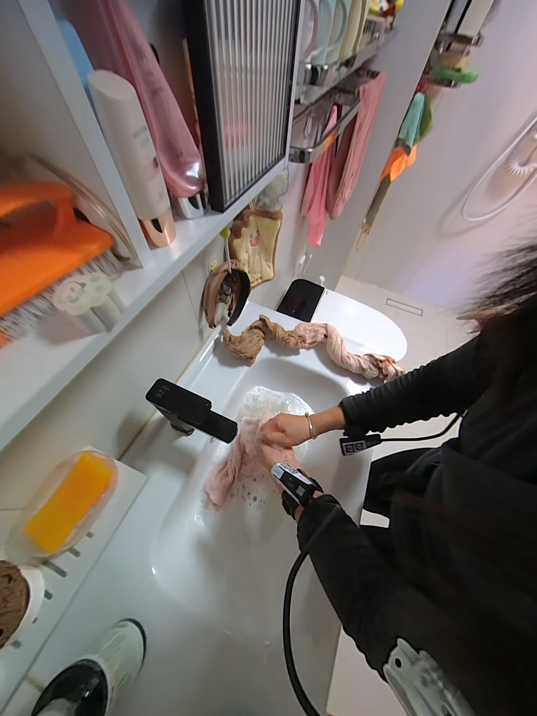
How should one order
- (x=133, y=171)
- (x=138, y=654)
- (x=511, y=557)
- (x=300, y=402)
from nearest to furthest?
(x=133, y=171) → (x=511, y=557) → (x=138, y=654) → (x=300, y=402)

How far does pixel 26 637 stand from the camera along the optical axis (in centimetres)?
26.5

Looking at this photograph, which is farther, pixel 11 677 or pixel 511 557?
pixel 11 677

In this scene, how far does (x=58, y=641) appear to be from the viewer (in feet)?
1.04

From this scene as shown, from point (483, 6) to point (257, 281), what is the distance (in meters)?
1.32

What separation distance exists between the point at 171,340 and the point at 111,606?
1.522 ft

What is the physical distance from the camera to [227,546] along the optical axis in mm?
488

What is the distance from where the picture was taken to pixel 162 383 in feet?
1.26

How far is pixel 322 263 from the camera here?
6.139 ft

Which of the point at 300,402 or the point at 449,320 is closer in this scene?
the point at 300,402

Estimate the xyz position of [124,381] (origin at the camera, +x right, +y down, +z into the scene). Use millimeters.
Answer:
(-293, 48, 471)

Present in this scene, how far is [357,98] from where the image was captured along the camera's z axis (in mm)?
688

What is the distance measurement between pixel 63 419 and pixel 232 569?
423 millimetres

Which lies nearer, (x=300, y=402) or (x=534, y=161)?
(x=300, y=402)

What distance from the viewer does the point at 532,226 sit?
137.9cm

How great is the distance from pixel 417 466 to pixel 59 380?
0.52 meters

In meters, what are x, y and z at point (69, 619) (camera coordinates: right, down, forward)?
(-0.288, 0.378, 0.334)

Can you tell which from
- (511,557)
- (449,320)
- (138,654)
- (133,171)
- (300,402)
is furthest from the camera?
(449,320)

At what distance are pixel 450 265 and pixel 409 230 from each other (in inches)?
18.25

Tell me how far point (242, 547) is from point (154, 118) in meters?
0.68

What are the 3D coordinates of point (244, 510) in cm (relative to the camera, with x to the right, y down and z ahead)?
(-5.4, 34.9, 53.0)

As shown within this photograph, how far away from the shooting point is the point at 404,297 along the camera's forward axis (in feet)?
6.36

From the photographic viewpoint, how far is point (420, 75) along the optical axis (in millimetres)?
972
